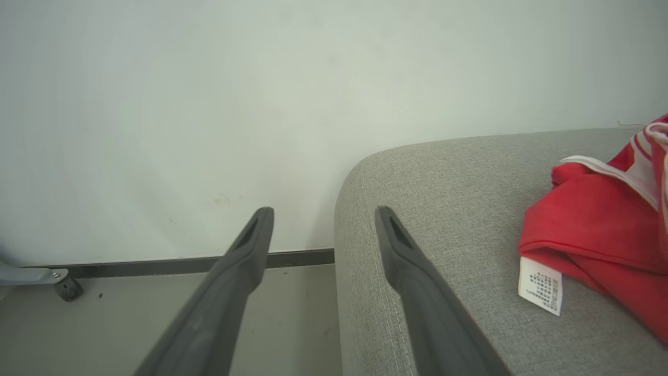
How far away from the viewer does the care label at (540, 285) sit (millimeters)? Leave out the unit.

155

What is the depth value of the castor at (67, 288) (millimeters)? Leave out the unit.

596

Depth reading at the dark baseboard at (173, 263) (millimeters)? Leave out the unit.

640

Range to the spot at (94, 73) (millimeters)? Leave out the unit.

378

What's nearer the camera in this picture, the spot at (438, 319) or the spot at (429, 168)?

spot at (438, 319)

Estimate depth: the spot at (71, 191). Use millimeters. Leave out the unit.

507

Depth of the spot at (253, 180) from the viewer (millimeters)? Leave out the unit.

501

